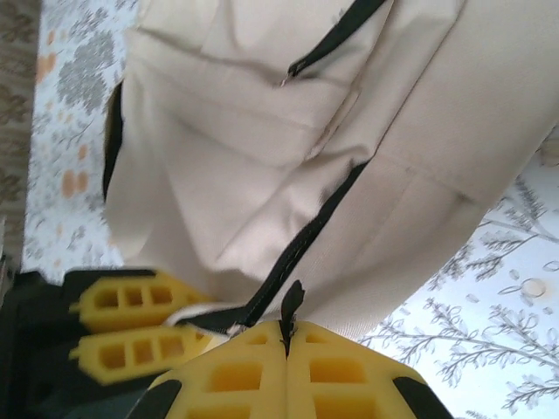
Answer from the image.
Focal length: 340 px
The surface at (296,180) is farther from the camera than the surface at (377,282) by 29 millimeters.
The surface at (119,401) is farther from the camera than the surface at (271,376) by 59 millimeters.
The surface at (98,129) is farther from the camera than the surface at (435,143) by 234 millimeters.
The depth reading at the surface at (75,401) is 118 millimeters.
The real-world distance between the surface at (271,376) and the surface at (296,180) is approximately 168 millimeters.
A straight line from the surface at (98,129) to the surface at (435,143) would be 396 millimeters long.
